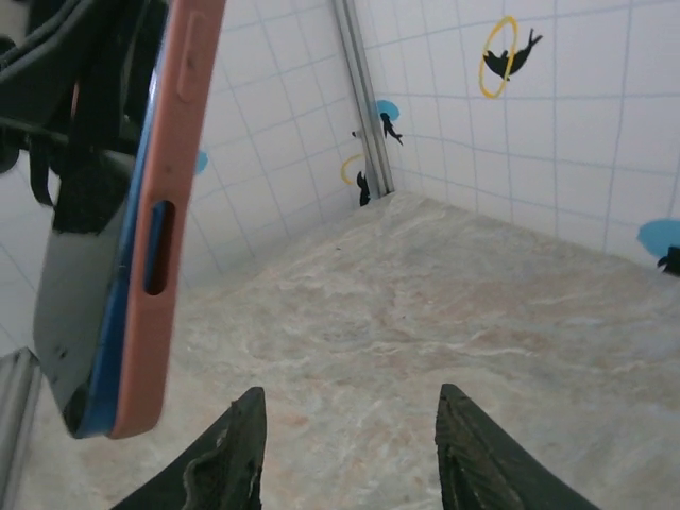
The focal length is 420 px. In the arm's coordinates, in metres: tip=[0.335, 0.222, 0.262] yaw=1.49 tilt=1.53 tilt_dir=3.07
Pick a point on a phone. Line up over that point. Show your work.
Phone: pixel (107, 292)
Going straight down, the gripper lands: below the image
Error right in the image ≈ -0.045 m
Error up in the image ≈ 0.006 m
Image right, in the arm's axes = (cos(yaw), sin(yaw)) = (cos(1.49), sin(1.49)) = (0.081, 0.997)
Image up, in the arm's axes = (-sin(yaw), cos(yaw)) = (-0.997, 0.081)
Move = error right · image right + error up · image up = -0.045 · (0.081, 0.997) + 0.006 · (-0.997, 0.081) = (-0.010, -0.044) m
Goal = tip + move = (0.335, 0.222) + (-0.010, -0.044) = (0.325, 0.178) m
Distance to move = √((-0.010)² + (-0.044)²) = 0.045 m
Lined up before the move (within 0.02 m)? 0.045 ≥ 0.02, so no
